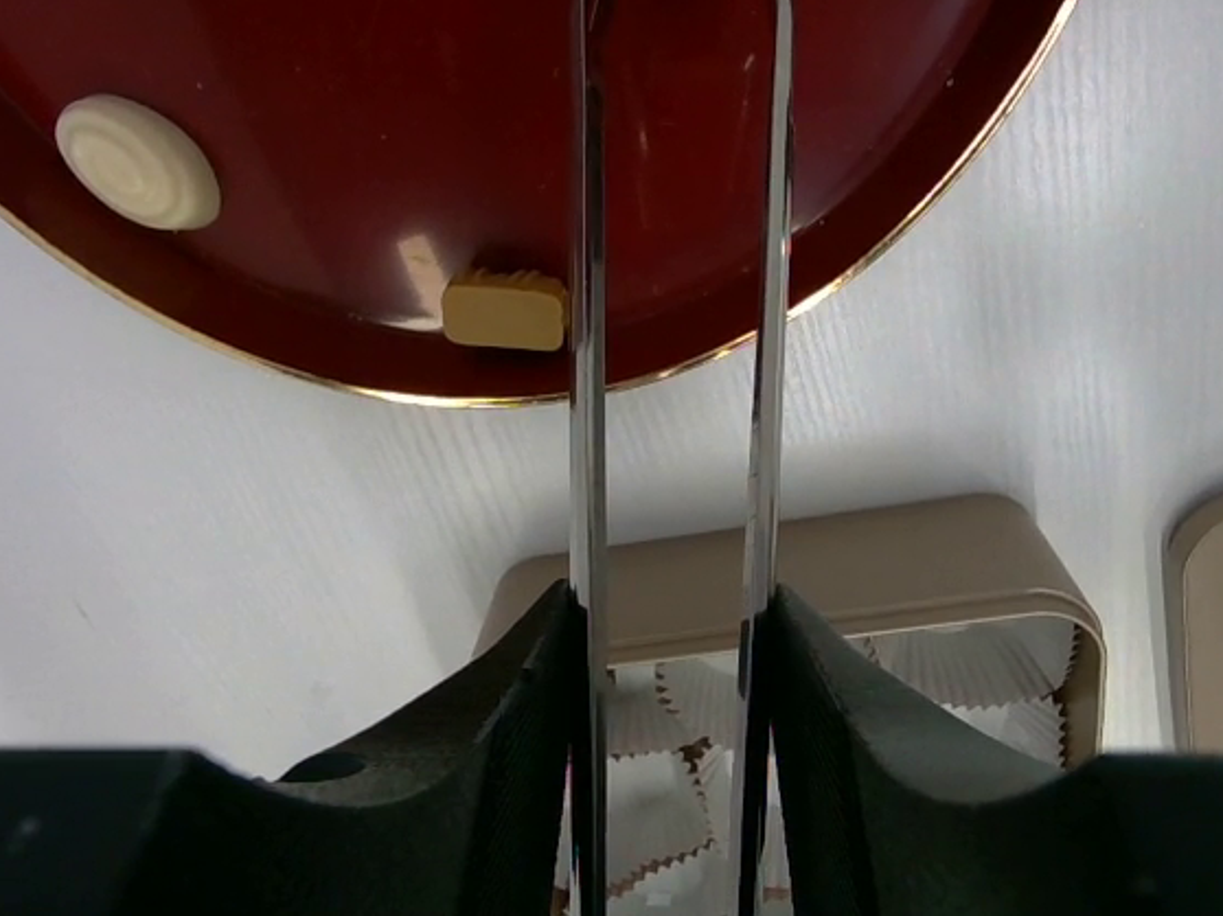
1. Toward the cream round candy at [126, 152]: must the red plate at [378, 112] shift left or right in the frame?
left
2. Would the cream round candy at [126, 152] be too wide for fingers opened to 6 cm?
No
